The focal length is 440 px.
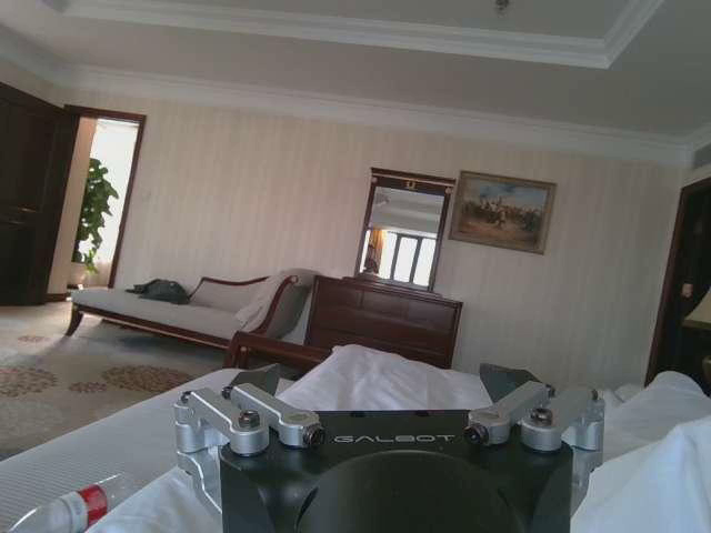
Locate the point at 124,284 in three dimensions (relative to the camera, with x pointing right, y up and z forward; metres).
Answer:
(-2.189, -0.121, 4.146)

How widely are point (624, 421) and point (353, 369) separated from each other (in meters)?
0.831

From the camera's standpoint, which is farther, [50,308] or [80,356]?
[50,308]

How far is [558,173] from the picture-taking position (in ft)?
11.695

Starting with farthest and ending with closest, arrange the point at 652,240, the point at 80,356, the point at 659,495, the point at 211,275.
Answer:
the point at 211,275, the point at 652,240, the point at 80,356, the point at 659,495

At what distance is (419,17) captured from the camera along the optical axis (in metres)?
2.677

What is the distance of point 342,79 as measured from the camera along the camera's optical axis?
11.401 feet

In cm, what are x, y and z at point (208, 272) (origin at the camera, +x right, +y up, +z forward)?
(-135.2, -0.5, 402.5)

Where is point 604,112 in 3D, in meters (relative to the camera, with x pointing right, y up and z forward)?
(1.851, 1.183, 3.219)

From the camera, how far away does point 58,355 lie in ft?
9.602

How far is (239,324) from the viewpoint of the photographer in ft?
10.910

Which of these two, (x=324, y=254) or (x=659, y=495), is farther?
(x=324, y=254)

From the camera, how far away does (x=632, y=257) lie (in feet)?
11.319

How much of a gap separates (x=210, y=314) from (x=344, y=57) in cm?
216.4

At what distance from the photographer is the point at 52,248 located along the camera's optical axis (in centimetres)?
433.1

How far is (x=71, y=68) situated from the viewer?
14.083 feet

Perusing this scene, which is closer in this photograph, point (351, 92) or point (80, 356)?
point (80, 356)

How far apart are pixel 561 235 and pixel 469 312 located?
3.181 ft

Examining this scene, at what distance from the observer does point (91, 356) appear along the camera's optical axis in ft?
9.965

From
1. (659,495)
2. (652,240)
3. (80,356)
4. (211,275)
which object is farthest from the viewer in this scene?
(211,275)

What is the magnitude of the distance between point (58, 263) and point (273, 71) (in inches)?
119.12

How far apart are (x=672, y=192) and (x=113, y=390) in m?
4.207

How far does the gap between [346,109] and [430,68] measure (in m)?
1.028
